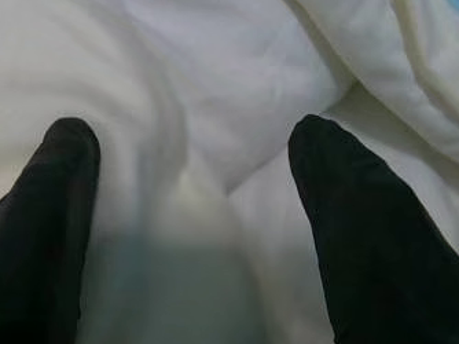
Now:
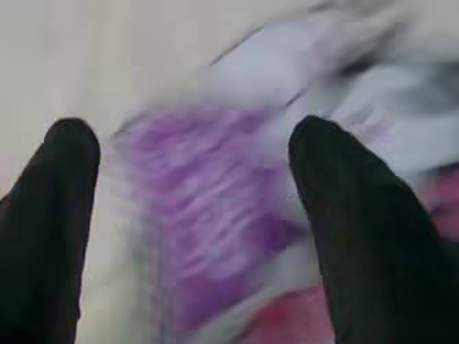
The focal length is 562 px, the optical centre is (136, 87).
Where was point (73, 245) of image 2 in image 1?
on the gripper
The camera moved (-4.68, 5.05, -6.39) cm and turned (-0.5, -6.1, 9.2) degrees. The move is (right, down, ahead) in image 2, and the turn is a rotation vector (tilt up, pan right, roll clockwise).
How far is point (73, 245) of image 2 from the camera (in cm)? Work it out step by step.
Match in image 1: it moves with the camera, so can't triangulate
Estimated depth: about 7.7 cm
